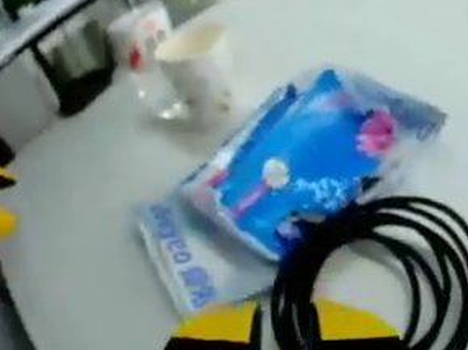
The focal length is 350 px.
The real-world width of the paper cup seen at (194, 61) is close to 52 mm.
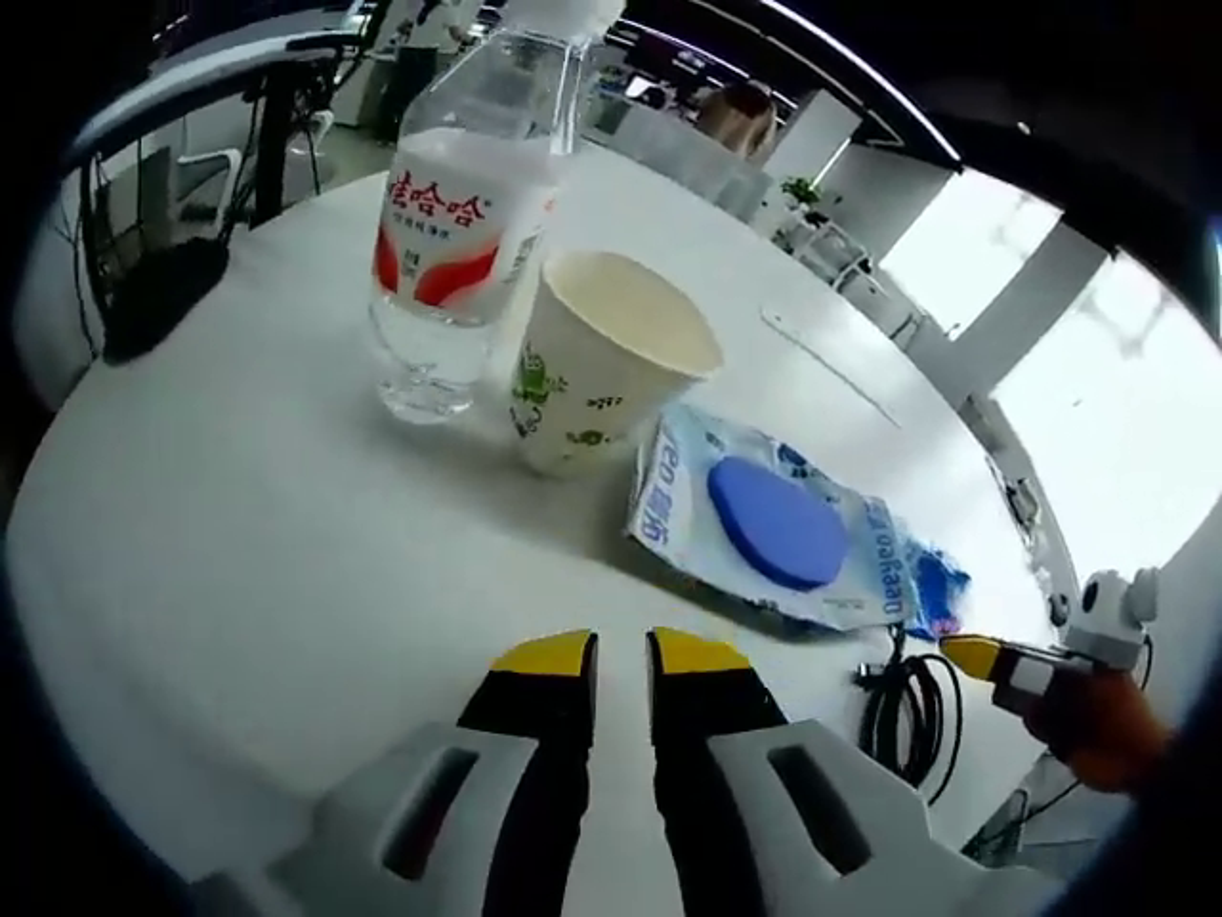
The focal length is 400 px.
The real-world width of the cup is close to 57 mm.
